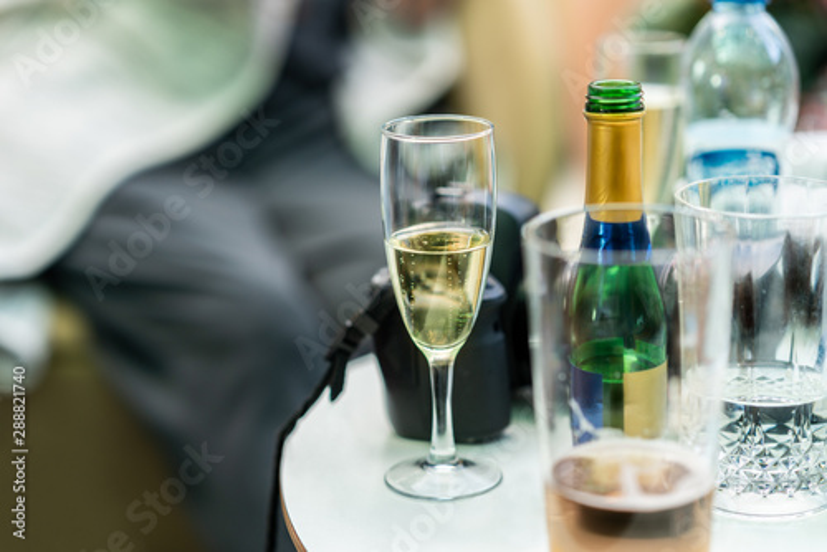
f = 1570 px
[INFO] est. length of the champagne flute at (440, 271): 0.194 metres
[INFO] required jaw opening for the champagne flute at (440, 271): 0.049 metres
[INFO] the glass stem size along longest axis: 0.059 metres
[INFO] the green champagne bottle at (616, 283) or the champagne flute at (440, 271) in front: the green champagne bottle
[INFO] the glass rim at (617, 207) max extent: 0.088 metres
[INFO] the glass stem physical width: 0.010 metres
